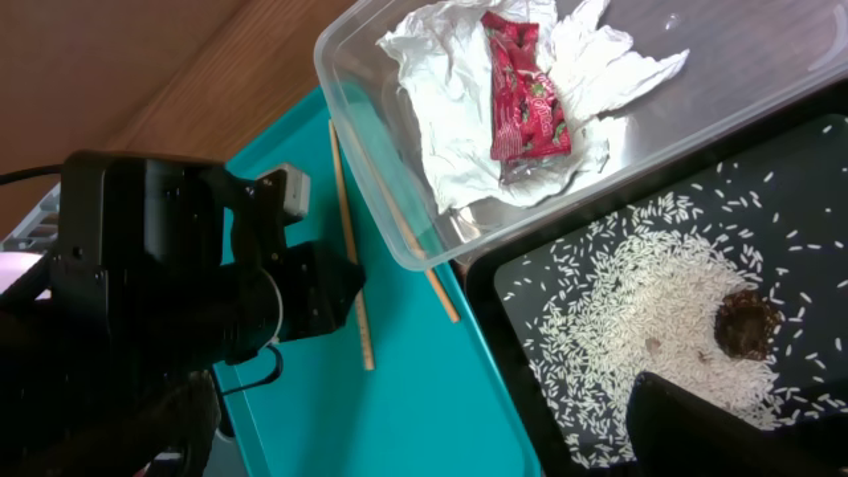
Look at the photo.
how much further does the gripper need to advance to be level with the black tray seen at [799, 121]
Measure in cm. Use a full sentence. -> Along the gripper's pointing direction, the black tray seen at [799, 121] lies ahead of the fingertips by 19.9 cm.
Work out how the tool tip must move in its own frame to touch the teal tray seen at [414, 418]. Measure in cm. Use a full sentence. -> Using the gripper's own axes, the move from the fingertips to the teal tray seen at [414, 418] is 0.7 cm to the left, 23.0 cm down and 20.5 cm forward.
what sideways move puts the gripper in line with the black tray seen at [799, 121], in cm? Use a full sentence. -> The side offset from the fingertips to the black tray seen at [799, 121] works out to 23.3 cm to the right.
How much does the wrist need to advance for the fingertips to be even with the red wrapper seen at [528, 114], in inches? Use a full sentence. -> Projected onto the approach axis, the distance from the fingertips to the red wrapper seen at [528, 114] comes to 8.9 in.
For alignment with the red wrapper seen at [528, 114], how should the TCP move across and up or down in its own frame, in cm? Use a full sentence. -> The sideways and vertical offset from the gripper's axis to the red wrapper seen at [528, 114] is 7.1 cm to the right and 2.6 cm up.
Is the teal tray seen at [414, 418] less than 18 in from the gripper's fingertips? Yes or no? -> yes
